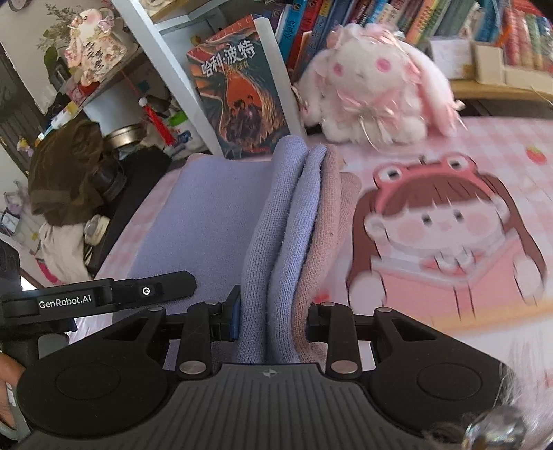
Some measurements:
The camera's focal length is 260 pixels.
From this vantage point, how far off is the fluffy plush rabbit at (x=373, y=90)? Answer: 0.270 metres
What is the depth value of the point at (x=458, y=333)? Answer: 0.141 metres
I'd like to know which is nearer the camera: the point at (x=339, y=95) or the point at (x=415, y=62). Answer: the point at (x=415, y=62)
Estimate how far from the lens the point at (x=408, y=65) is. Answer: 0.233 metres
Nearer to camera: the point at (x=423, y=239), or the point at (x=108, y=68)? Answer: the point at (x=423, y=239)
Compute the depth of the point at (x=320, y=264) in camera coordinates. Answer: 0.117 metres
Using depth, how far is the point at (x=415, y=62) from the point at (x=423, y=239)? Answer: 0.222 metres
